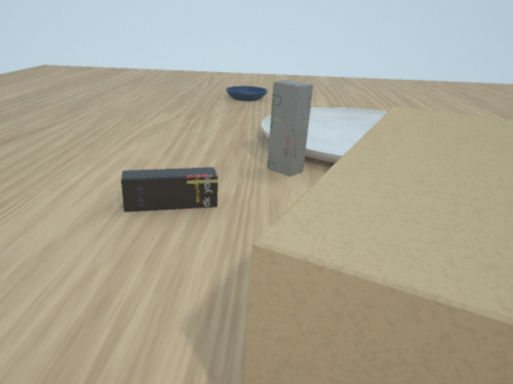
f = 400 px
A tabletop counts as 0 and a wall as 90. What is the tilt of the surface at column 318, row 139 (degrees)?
0
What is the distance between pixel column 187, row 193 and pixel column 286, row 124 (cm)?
10
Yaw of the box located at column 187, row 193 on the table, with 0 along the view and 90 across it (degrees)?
75
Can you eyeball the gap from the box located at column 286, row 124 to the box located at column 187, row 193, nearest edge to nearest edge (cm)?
7
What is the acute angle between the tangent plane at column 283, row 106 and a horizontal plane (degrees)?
90
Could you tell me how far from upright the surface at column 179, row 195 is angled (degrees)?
0
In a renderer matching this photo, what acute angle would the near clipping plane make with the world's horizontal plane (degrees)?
67
